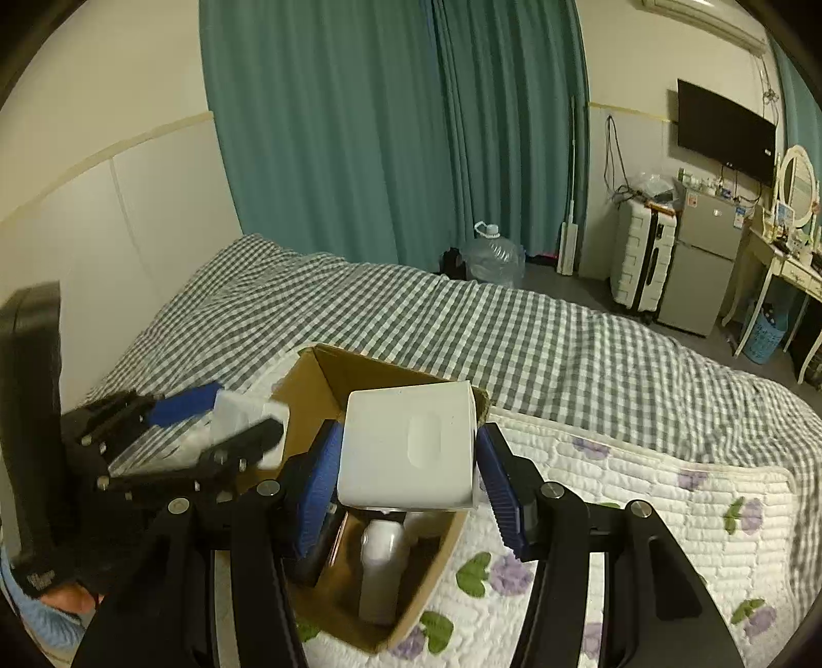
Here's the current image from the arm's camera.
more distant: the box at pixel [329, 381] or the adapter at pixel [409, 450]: box
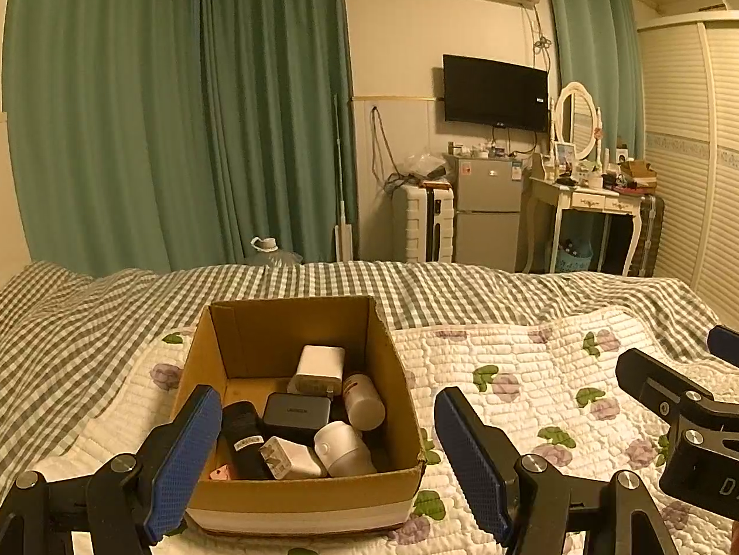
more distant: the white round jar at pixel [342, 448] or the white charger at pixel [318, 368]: white charger
